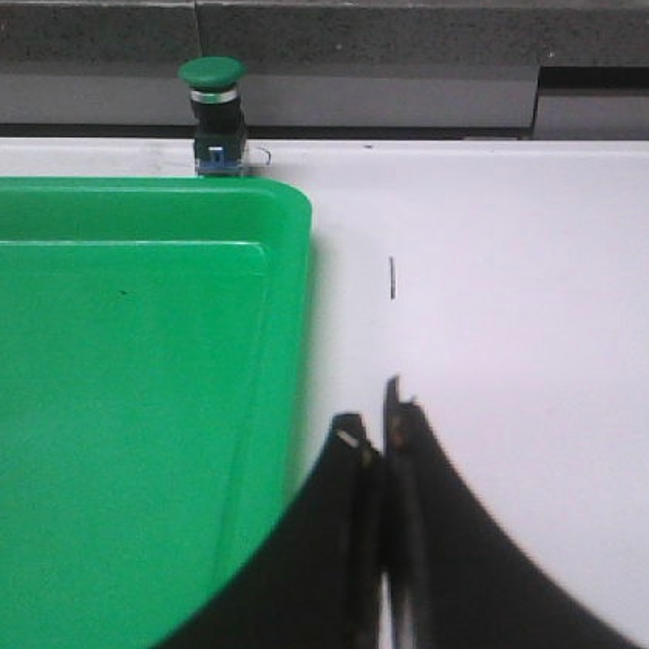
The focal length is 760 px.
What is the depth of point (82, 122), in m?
0.538
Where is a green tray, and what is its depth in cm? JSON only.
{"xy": [90, 336], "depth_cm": 35.7}
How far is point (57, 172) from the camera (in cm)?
49.5
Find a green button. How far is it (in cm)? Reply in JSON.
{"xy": [207, 73], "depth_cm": 44.0}
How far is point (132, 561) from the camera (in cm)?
26.1
